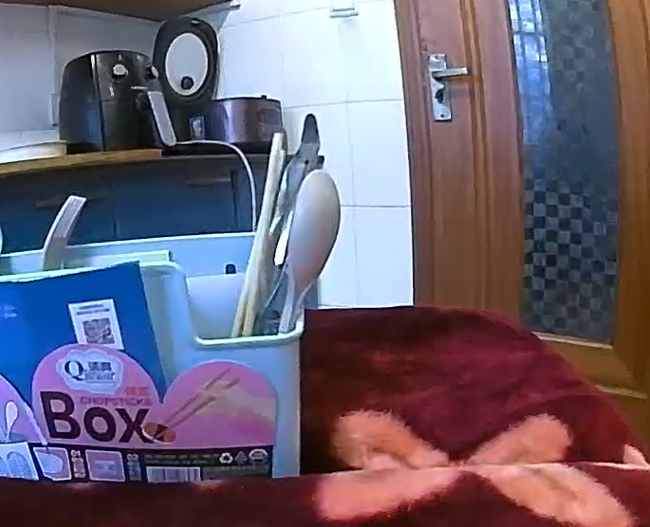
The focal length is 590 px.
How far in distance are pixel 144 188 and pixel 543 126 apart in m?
0.97

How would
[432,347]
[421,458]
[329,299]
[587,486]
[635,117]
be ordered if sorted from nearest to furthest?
[587,486] → [421,458] → [432,347] → [635,117] → [329,299]

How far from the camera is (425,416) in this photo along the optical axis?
0.33 m

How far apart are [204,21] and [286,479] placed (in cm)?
179.6

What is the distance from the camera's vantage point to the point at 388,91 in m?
1.57

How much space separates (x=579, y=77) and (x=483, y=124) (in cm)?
29.2

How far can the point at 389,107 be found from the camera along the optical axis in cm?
157.8

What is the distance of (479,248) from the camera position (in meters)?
1.50

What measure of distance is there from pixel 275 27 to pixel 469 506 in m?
1.68

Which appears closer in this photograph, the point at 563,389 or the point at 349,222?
the point at 563,389

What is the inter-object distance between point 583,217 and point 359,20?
790 millimetres

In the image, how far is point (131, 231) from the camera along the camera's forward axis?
105.1cm

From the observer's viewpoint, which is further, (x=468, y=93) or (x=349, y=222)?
(x=349, y=222)

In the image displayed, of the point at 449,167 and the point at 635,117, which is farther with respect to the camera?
the point at 449,167

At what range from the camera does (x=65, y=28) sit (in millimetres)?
1482

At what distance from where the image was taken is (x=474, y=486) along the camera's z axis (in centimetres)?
24.0

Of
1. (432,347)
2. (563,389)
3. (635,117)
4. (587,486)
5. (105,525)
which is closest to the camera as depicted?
(105,525)

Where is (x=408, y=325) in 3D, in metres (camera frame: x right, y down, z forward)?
(0.076, 0.054, 0.524)

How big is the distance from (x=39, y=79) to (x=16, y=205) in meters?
0.79

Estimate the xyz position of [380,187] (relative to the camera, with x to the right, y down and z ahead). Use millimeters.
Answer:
(156, -218, 1630)

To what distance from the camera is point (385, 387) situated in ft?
1.21

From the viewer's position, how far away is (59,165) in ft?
2.83

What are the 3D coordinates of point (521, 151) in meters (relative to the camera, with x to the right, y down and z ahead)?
(0.502, -0.308, 1.424)
